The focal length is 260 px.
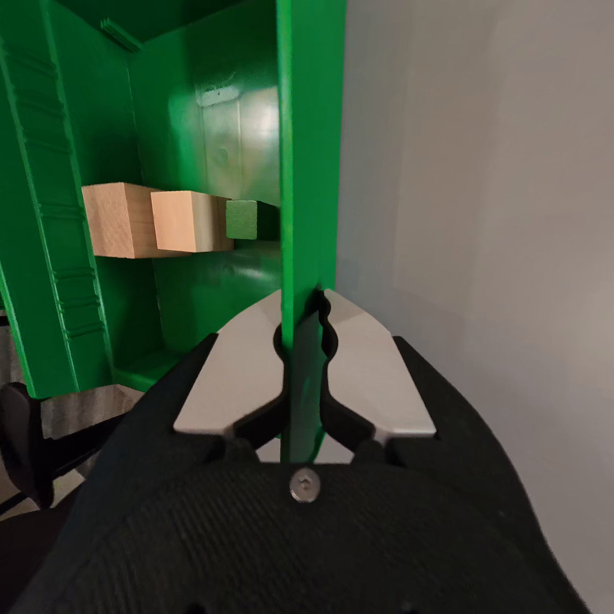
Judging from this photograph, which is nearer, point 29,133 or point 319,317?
point 319,317

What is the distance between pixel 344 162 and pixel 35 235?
8.12 inches

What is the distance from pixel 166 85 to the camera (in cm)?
18.4

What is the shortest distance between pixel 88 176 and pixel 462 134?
245mm

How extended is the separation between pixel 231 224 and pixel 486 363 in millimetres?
181

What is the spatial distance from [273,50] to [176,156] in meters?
0.097

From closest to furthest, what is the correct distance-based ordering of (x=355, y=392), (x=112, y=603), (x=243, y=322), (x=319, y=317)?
1. (x=112, y=603)
2. (x=355, y=392)
3. (x=243, y=322)
4. (x=319, y=317)

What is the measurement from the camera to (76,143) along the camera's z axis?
17.6 centimetres

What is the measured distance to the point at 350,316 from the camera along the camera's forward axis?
0.108 m

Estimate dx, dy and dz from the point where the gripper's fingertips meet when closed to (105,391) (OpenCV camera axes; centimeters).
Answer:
(-129.0, 54.5, 150.0)

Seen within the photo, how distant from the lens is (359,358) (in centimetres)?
8.6

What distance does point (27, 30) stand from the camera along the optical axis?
15.0 centimetres

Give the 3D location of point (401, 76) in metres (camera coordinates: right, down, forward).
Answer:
(0.054, -0.131, 0.146)

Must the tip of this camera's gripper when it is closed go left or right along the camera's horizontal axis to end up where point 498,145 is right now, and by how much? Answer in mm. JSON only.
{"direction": "right", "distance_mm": 102}

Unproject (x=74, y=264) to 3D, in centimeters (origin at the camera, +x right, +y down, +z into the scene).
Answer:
(-16.8, -3.0, 18.6)

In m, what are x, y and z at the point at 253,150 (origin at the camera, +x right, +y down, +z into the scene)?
(-0.035, -0.103, 0.169)

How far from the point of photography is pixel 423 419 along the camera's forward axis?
6.8 centimetres

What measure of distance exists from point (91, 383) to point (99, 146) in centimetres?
17.8

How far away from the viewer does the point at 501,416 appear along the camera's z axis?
0.164 metres

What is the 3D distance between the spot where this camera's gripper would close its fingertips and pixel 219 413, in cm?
8.8

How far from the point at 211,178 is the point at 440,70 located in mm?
153

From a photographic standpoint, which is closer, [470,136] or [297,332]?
[297,332]

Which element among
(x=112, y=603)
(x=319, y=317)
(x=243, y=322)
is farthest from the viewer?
(x=319, y=317)

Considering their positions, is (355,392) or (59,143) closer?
(355,392)

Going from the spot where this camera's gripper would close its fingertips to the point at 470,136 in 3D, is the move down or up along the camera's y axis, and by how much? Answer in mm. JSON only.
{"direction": "up", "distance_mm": 86}

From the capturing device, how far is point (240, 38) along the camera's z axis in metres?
0.158

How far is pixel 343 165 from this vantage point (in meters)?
0.169
